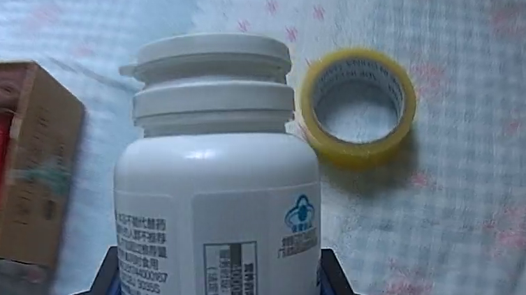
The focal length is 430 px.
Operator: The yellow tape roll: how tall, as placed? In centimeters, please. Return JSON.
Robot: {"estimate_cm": 3.5}
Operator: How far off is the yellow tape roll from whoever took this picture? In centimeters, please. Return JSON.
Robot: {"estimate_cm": 33.6}
